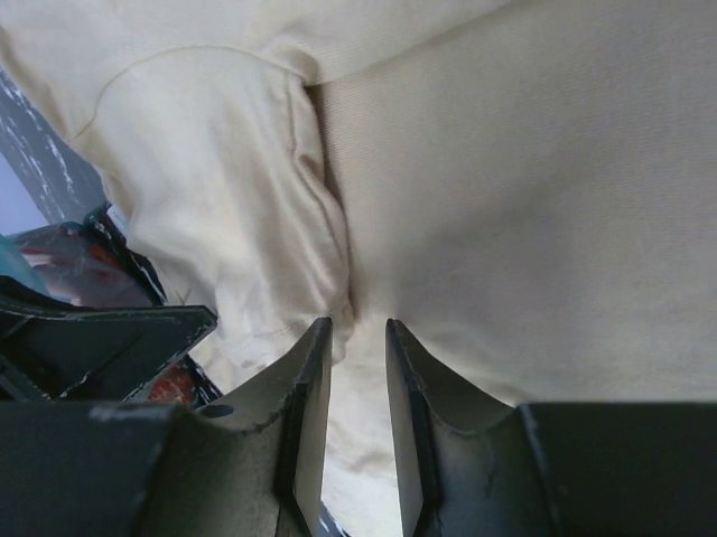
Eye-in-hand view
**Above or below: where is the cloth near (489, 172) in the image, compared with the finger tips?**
Above.

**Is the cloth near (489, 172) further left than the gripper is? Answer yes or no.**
No.

